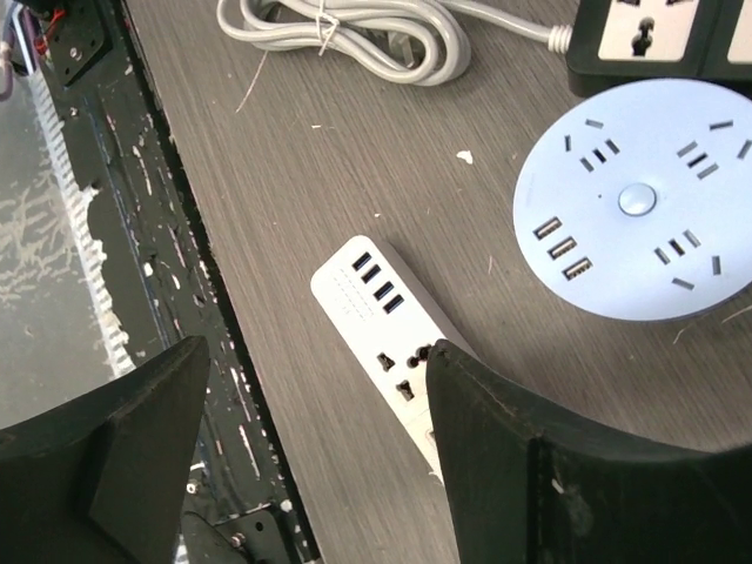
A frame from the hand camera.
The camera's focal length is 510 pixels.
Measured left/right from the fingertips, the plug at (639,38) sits 6 inches right.
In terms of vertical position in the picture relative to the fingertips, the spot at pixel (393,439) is further down.
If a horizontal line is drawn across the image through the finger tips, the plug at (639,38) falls above it.
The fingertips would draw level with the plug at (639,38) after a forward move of 6 inches.
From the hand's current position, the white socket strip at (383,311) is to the right.
